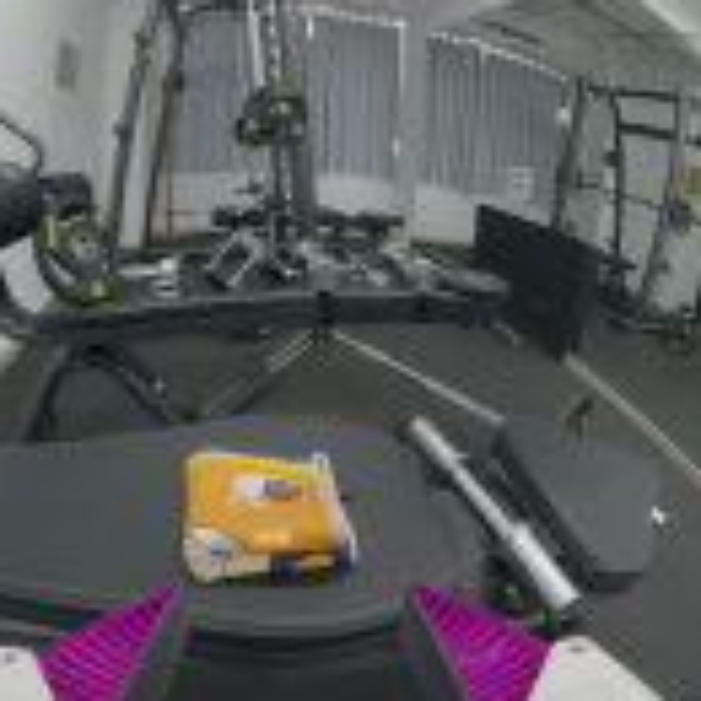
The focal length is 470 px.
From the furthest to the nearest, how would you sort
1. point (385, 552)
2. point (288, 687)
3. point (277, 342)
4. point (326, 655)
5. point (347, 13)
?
point (347, 13), point (277, 342), point (288, 687), point (385, 552), point (326, 655)

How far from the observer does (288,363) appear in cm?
121.3

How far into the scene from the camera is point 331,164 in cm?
470.5

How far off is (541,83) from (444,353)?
176.04 inches

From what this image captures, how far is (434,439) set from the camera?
0.753 m

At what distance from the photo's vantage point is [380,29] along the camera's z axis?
4120mm

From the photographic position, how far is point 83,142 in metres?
2.873

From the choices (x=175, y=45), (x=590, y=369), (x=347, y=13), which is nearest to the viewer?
(x=590, y=369)

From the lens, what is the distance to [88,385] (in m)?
1.738

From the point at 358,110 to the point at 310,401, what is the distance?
3841 millimetres

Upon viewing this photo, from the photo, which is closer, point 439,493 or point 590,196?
point 439,493

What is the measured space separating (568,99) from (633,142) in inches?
43.86

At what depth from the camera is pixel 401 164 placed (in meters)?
4.768

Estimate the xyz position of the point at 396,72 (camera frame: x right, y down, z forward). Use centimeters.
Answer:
(56.5, -298.3, 438.3)

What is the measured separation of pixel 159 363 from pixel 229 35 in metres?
3.739

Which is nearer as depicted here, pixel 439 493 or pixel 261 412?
pixel 439 493

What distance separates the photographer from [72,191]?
3.343 feet

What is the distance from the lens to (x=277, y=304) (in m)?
1.029

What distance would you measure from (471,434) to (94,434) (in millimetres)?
1388

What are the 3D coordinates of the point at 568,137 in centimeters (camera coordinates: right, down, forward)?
(228.4, -224.9, 411.1)

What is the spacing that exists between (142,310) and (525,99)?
551.0 centimetres

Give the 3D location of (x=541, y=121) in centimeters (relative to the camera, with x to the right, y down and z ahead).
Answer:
(239.4, -286.3, 493.5)

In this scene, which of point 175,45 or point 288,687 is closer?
point 288,687
